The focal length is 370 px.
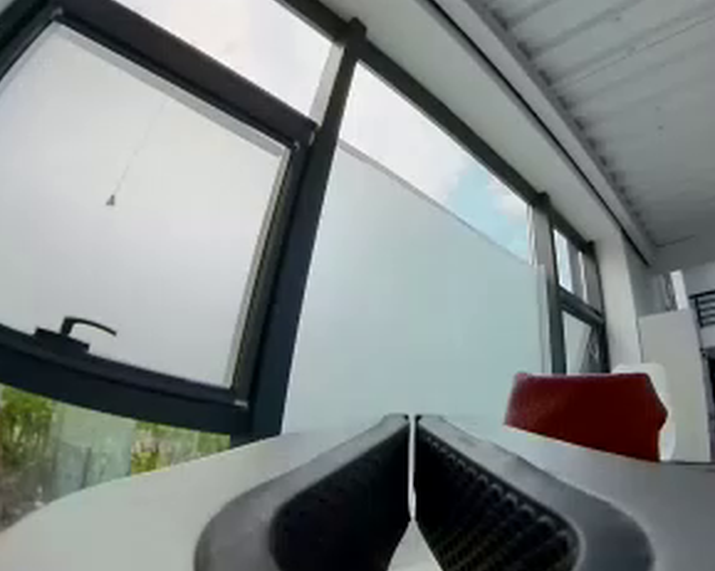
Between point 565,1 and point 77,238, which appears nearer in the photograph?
point 77,238

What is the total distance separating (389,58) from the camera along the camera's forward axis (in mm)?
1607

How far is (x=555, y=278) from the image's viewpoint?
6.978 feet

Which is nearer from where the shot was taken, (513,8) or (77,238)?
(77,238)

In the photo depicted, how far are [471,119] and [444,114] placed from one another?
19.3cm

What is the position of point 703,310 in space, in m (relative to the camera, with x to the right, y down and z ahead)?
(4.039, 0.449, 3.357)

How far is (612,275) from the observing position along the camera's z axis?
2.666m

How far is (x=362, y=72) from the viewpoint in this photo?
1529 millimetres

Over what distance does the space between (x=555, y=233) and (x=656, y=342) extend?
1.124 m

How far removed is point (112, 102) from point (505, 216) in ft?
6.704

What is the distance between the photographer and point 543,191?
7.871 feet

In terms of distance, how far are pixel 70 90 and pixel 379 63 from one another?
4.239ft

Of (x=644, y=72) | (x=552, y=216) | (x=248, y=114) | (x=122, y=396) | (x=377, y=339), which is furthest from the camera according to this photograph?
(x=552, y=216)

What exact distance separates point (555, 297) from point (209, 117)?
2057 mm

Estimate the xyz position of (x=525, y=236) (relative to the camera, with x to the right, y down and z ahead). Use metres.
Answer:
(1.095, -0.306, 2.263)

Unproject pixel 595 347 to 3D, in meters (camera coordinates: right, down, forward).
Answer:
(1.741, 0.513, 2.462)

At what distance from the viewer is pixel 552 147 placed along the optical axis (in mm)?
1987

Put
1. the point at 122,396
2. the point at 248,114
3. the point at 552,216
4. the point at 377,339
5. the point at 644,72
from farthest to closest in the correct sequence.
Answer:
the point at 552,216 > the point at 644,72 > the point at 377,339 > the point at 248,114 > the point at 122,396

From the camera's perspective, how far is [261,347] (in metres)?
0.926

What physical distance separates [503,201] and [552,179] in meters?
0.471

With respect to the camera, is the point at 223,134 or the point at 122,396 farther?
the point at 223,134

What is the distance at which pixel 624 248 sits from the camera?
8.708 ft

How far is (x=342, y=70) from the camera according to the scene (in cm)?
128.7
